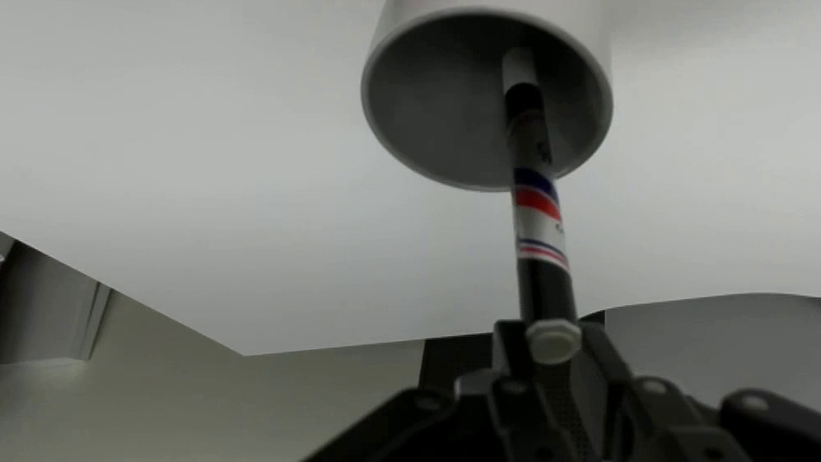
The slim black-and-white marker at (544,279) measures 1.4 cm across.
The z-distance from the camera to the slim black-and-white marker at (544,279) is 16.7 cm.
